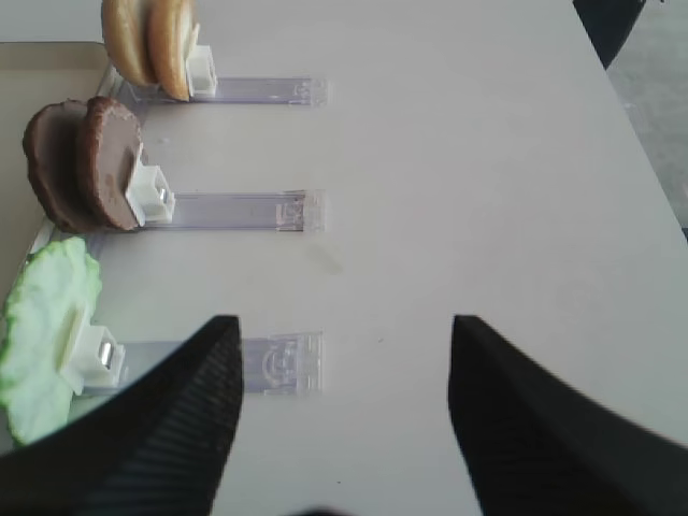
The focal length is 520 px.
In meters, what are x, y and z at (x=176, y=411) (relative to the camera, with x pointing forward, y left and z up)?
(0.078, 0.025, -0.025)

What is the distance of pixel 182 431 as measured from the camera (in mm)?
80

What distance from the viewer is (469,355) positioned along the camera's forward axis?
0.106 metres

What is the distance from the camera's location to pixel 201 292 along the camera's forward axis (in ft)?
1.089

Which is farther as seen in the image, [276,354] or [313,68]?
[313,68]

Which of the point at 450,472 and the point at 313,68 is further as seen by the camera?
the point at 313,68

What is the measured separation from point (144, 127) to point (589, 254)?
351 millimetres

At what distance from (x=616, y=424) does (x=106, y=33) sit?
1.292 ft

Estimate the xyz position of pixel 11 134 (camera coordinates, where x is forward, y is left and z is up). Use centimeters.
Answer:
(39.5, 25.0, 8.0)

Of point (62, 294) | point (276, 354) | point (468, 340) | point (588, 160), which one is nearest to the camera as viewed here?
point (468, 340)

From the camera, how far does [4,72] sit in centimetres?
44.3

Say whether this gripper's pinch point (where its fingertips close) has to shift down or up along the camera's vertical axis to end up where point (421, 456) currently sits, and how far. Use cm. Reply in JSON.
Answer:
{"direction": "down", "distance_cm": 8.9}

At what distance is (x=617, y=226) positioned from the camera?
1.269ft

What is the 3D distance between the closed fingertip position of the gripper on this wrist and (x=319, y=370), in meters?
0.189

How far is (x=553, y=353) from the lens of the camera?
32.0 centimetres

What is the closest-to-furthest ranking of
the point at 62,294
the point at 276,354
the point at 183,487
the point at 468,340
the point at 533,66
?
the point at 183,487 → the point at 468,340 → the point at 62,294 → the point at 276,354 → the point at 533,66

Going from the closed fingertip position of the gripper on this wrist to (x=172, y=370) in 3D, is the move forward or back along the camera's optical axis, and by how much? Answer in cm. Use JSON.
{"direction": "back", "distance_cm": 3.2}

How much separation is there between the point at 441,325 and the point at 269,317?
0.351 ft

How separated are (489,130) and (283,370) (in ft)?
0.886

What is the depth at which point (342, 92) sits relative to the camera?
0.467m

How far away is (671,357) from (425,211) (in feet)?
0.590

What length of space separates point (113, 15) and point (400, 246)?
250mm

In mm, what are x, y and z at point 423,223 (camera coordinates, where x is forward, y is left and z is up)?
(378, -55, 14)

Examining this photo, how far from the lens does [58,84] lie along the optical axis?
43.7 cm

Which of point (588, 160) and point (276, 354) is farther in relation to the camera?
point (588, 160)

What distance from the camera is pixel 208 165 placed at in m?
0.404

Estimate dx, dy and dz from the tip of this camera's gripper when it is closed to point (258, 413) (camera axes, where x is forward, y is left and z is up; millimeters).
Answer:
(164, 48, -68)
